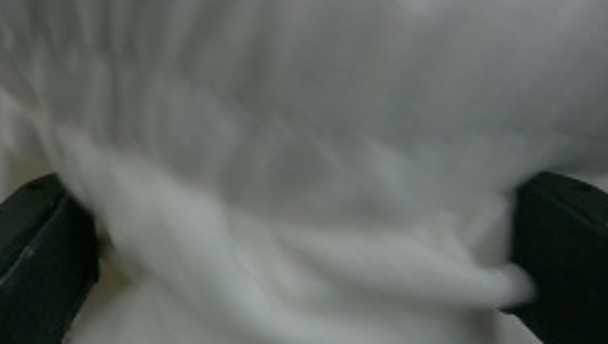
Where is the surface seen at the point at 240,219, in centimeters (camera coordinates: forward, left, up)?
(9.5, 1.2, -0.9)

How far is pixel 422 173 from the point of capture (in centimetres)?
9.3

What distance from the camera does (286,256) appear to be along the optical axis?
0.311 ft

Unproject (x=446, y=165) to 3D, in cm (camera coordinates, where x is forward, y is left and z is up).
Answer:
(9.4, -2.4, 0.1)

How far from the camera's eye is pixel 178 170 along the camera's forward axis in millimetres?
93

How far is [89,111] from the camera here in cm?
9.2

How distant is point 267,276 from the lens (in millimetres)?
94

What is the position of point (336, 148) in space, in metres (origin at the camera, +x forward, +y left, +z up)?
(0.091, -0.005, 0.004)

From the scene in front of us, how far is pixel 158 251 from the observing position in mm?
92

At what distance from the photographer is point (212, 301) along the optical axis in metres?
0.093

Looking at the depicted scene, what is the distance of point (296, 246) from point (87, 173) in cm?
3.9

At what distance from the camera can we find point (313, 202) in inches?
3.69

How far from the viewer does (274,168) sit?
0.093 metres
